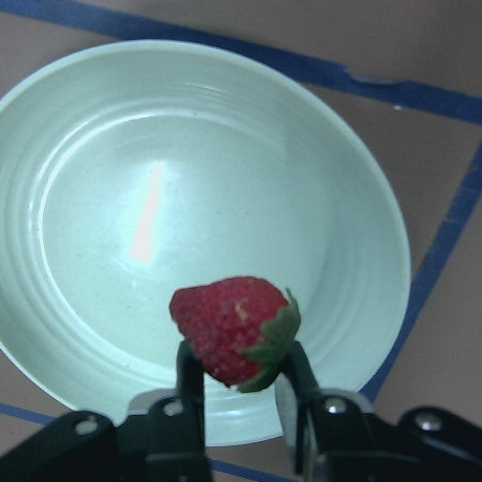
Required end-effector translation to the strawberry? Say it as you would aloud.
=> Left zero centimetres, up two centimetres, back two centimetres.
